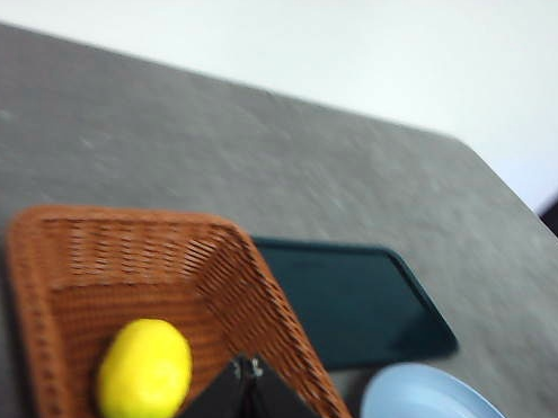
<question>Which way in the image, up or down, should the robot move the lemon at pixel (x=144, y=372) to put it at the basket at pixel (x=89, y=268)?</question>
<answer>Up.</answer>
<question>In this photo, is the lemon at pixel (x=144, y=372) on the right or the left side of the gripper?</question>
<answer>Left.</answer>
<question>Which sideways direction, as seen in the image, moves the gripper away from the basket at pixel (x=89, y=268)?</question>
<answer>Right.</answer>
